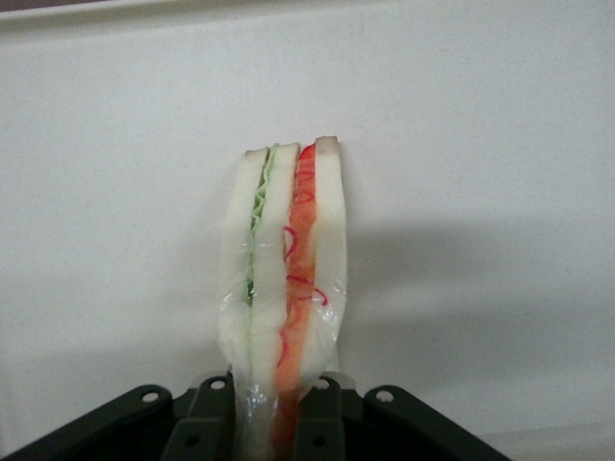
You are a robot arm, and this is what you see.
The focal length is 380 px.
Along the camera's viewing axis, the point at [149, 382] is 21.1 cm out.
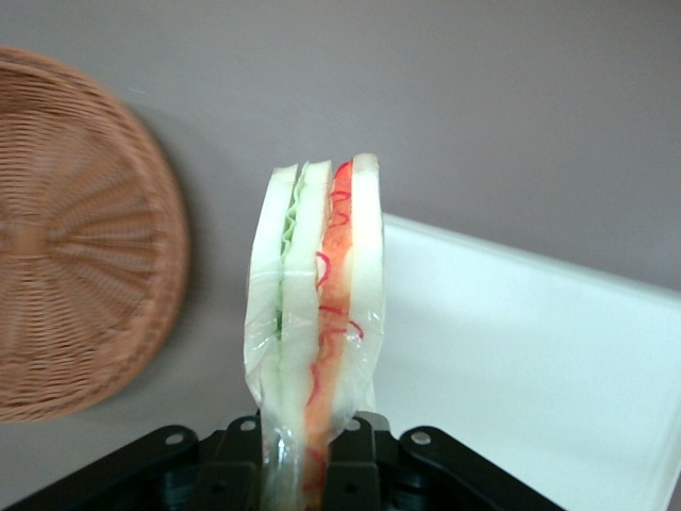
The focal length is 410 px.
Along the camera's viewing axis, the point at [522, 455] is 40.2 cm out.
